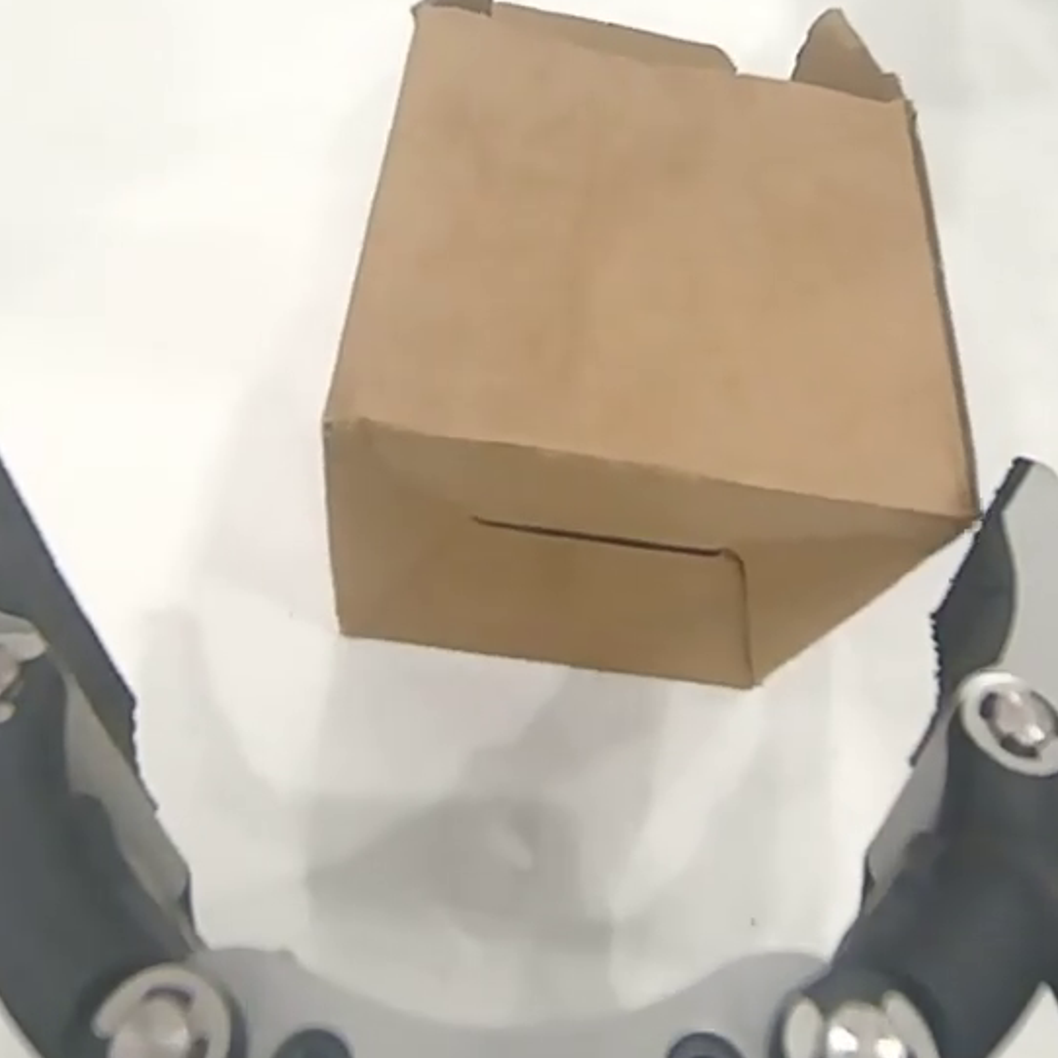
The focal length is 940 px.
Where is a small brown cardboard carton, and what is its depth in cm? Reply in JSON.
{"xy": [647, 406], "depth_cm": 11.8}
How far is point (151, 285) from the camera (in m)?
0.21
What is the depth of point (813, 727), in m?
0.18
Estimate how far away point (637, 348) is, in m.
0.12
